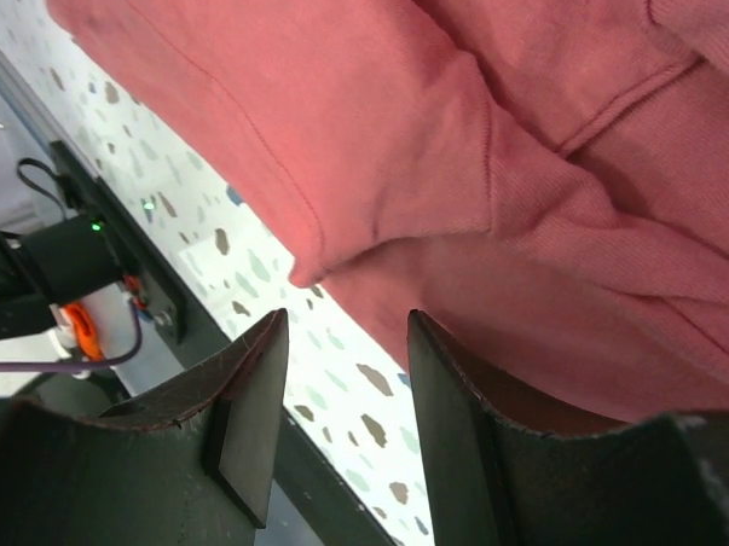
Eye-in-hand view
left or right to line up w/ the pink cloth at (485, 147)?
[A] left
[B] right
[B] right
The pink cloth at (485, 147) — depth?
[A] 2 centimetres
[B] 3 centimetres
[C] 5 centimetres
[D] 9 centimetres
[D] 9 centimetres
